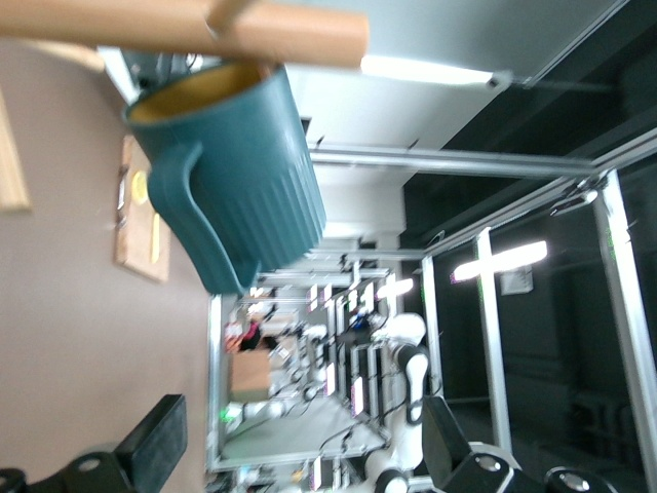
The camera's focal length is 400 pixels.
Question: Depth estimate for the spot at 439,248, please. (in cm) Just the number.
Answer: 197.0

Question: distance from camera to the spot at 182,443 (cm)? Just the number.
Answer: 14.5

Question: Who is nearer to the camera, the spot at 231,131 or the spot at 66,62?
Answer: spot at 231,131

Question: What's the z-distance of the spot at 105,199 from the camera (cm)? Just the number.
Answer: 63.7

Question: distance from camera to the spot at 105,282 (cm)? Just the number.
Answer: 63.8

